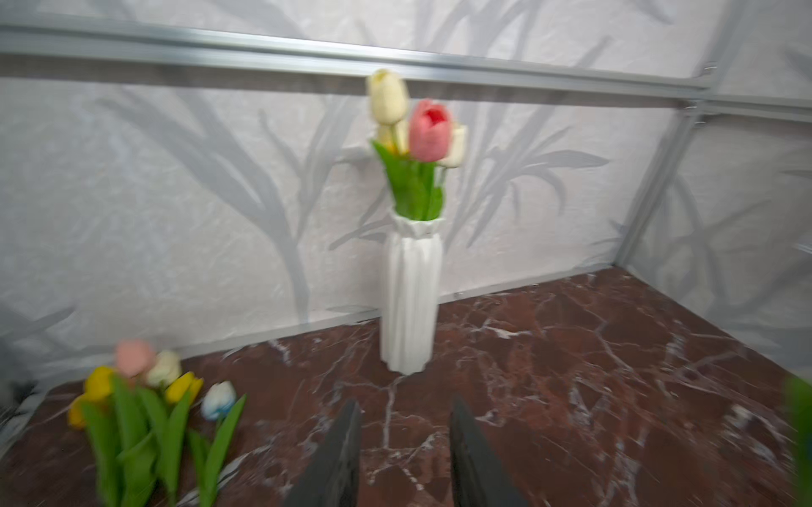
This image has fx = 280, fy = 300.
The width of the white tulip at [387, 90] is 1.3 inches.
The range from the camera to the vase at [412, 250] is 13.2 inches.
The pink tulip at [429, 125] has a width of 1.2 inches.
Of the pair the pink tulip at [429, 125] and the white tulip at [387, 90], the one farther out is the white tulip.
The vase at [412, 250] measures 2.9 inches across.
